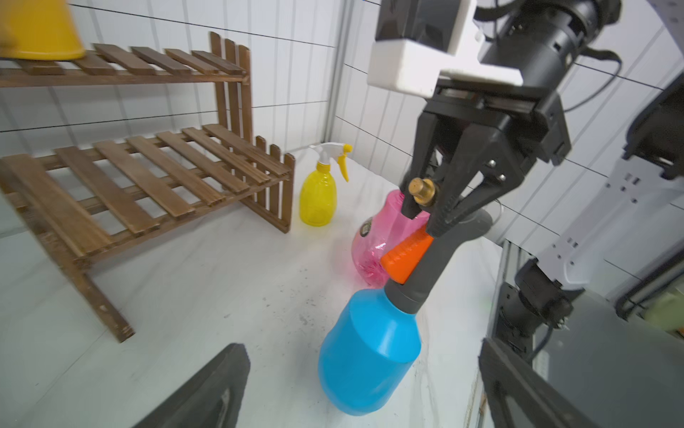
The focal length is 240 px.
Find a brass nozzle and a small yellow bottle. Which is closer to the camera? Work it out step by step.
Brass nozzle: at (421, 189), depth ≈ 18.7 cm
Small yellow bottle: at (318, 195), depth ≈ 51.0 cm
Compare the depths: 18.7 < 51.0
Closer to the camera: brass nozzle
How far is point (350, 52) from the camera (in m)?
0.75
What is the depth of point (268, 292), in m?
0.40
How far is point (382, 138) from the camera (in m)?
0.81
